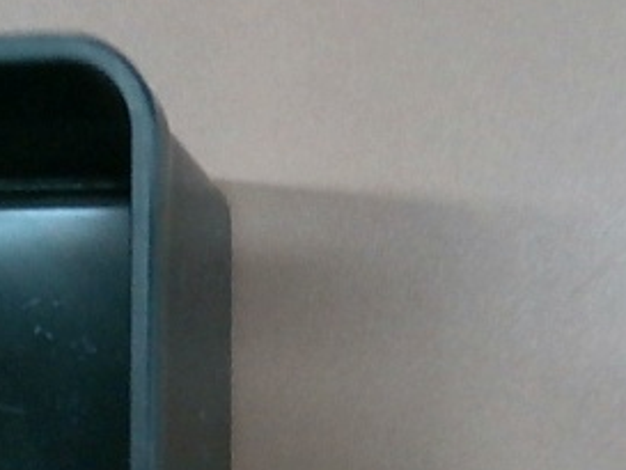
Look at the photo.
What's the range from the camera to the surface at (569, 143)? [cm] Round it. Approx. 22 centimeters
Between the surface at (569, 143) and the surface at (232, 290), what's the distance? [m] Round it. Approx. 0.09 meters
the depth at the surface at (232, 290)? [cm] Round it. Approx. 22 centimeters
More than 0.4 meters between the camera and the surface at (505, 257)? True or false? False
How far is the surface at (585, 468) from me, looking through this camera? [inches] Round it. Approx. 9 inches
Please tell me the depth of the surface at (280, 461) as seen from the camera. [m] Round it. Approx. 0.22 meters
